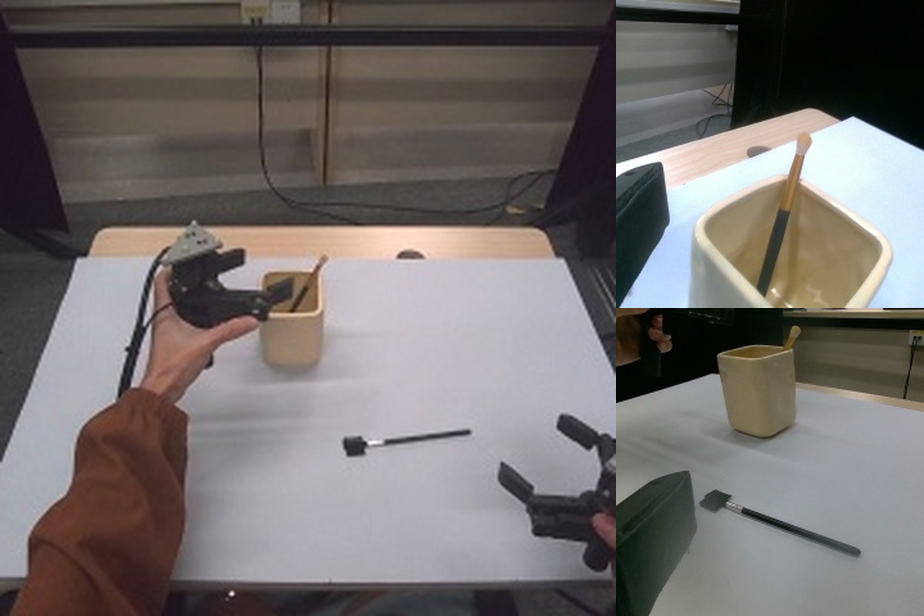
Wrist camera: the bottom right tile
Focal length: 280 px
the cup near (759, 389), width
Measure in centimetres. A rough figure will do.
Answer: I'd estimate 10 cm.
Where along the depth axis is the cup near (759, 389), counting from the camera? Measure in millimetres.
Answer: Its depth is about 349 mm.
